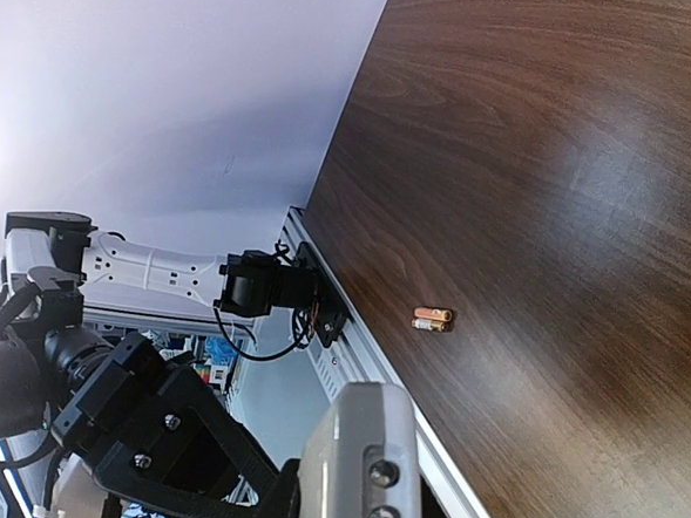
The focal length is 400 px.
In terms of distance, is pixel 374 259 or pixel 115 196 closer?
pixel 374 259

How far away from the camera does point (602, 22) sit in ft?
0.771

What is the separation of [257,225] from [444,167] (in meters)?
0.441

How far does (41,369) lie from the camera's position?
18.7 cm

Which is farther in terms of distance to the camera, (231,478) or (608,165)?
(608,165)

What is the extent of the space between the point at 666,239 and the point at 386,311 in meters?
0.305

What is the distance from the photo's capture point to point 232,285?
1.652ft

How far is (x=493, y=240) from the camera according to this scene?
32.6 centimetres

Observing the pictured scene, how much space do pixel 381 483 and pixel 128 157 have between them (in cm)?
68.2

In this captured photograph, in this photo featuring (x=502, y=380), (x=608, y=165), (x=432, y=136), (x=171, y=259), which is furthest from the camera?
(x=171, y=259)

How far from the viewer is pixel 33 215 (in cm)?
38.6

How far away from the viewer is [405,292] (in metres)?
0.422

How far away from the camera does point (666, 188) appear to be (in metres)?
0.195

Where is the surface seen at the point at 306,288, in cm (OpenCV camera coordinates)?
(-5.6, 4.3, 57.3)

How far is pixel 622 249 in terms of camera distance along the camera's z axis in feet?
0.725

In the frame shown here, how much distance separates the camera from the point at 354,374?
477mm

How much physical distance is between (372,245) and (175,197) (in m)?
0.384

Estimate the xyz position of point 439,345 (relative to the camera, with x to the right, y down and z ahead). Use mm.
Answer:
(89, 81, 363)

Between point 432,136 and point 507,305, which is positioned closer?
point 507,305

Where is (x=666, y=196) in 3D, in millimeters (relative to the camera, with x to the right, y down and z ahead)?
(205, -41, 194)

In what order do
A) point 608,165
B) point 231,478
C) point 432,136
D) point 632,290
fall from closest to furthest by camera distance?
point 231,478
point 632,290
point 608,165
point 432,136

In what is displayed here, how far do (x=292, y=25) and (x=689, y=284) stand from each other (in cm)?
63.0

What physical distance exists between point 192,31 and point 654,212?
2.083 feet
